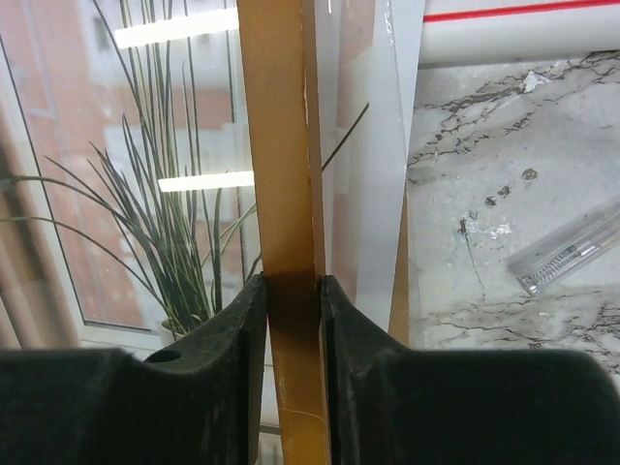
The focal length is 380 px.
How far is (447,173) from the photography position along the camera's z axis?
0.17m

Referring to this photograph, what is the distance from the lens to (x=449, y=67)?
0.507 feet

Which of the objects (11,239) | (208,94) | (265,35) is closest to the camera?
(265,35)

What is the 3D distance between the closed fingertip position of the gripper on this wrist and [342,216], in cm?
3.4

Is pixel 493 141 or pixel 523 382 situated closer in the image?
pixel 523 382

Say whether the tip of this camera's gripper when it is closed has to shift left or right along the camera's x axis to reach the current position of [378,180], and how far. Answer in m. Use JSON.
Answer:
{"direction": "right", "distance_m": 0.032}

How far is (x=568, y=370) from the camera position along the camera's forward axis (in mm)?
32

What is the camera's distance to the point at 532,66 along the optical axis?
149mm

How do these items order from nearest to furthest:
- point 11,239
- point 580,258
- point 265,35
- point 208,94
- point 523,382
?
point 523,382 → point 265,35 → point 208,94 → point 580,258 → point 11,239

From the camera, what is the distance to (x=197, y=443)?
6.2 cm

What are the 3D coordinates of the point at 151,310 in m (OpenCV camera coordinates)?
(-0.085, 0.040, 0.199)

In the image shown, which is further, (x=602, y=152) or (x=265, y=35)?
(x=602, y=152)

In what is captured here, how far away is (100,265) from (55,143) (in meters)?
0.06

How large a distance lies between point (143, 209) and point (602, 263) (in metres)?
0.21

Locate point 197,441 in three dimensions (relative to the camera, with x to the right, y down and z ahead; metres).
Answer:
(-0.019, 0.034, 0.062)

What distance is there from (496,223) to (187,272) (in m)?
0.15

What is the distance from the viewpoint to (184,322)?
0.20 meters

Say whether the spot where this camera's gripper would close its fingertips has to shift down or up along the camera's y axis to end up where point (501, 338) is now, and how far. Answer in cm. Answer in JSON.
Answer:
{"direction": "down", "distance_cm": 3.2}

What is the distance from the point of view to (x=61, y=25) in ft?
0.48

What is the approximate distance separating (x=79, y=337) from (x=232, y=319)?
16.8cm

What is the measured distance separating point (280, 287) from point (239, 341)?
0.05m

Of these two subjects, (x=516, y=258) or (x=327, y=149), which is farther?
(x=516, y=258)

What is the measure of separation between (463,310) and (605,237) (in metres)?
0.07

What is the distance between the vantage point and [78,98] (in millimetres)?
157

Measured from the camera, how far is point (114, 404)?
0.04 m

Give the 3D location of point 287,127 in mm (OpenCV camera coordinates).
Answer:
(-8, -34, 119)

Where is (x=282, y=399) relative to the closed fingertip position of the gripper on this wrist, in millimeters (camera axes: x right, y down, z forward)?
(-6, 47, 3)
